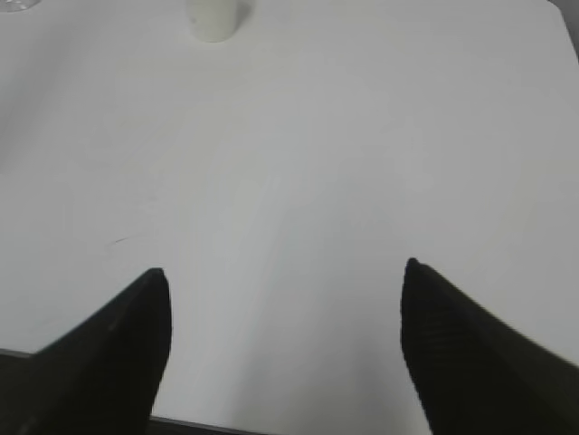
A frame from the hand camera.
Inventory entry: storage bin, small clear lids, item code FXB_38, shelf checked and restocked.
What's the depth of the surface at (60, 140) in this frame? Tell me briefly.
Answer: About 42.3 centimetres.
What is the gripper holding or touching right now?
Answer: The gripper isn't holding anything.
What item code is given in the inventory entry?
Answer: FXB_38
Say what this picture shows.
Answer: It shows a nearly empty white table seen from above between two black gripper fingers, with a pale object cut off at the top.
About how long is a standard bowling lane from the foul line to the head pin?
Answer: It is about 18.3 metres, or 60 feet, long.
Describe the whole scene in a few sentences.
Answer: A mostly bare white tabletop fills the view, with two dark gripper fingers reaching in from the bottom corners. A pale, rounded object is partly visible at the top edge, and a bit of something shiny shows in the top left corner. Dark areas show beyond the table's near edge.
